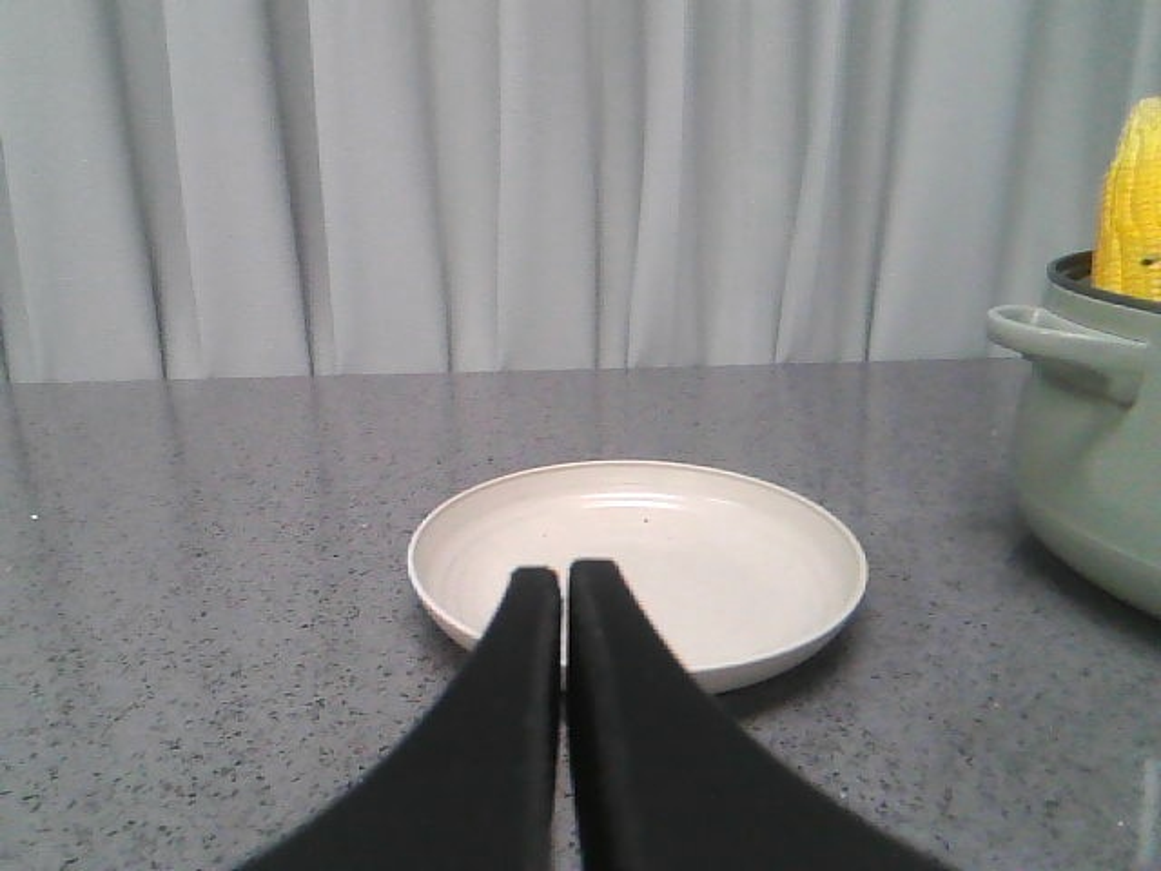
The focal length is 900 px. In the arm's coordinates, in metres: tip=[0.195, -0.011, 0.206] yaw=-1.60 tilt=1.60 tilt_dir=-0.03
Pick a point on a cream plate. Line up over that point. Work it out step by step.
Cream plate: pixel (726, 563)
Going straight down, the gripper lands: below the image
Offset right in the image ≈ 0.081 m
Offset up in the image ≈ 0.267 m
Image right, in the arm's axes = (cos(yaw), sin(yaw)) = (cos(-1.60), sin(-1.60)) = (-0.029, -1.000)
Image up, in the arm's axes = (-sin(yaw), cos(yaw)) = (1.000, -0.029)
Move = offset right · image right + offset up · image up = 0.081 · (-0.029, -1.000) + 0.267 · (1.000, -0.029) = (0.265, -0.089) m
New position = tip + move = (0.195, -0.011) + (0.265, -0.089) = (0.460, -0.100) m
Length of the move = √(0.265² + (-0.089)²) = 0.280 m
Lined up before the move (within 0.02 m)? 0.280 ≥ 0.02, so no
